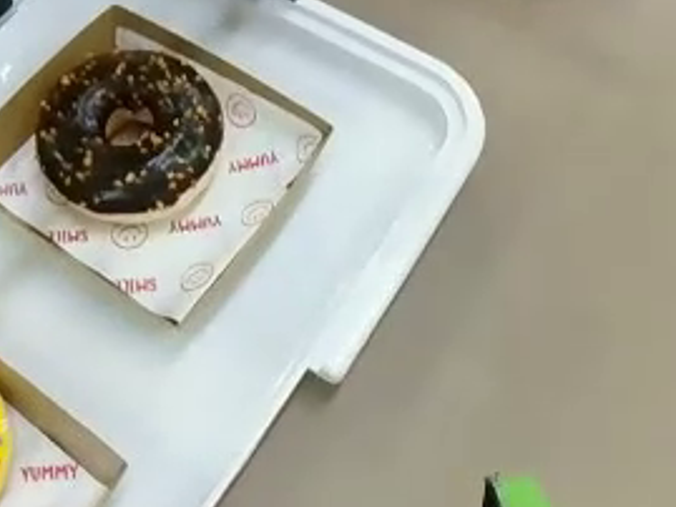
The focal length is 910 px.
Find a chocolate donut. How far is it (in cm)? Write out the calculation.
Pixel: (134, 124)
Endpoints: (36, 135), (222, 135)
Span in the image = 222 - 36 = 186 px
Actual span ≈ 9.2 cm
Distance = focal length × actual span / span in the image = 910 × 9.2 / 186 = 45.0 cm
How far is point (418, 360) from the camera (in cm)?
42.0
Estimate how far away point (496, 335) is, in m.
0.425
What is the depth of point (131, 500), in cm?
38.7
